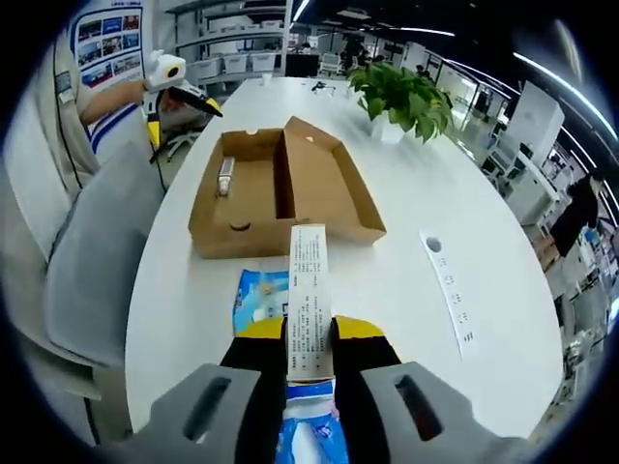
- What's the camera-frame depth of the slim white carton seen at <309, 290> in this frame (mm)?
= 131
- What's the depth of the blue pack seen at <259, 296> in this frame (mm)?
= 249
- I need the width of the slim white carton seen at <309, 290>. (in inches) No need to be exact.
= 1
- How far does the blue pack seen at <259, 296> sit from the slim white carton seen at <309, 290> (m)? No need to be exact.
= 0.14
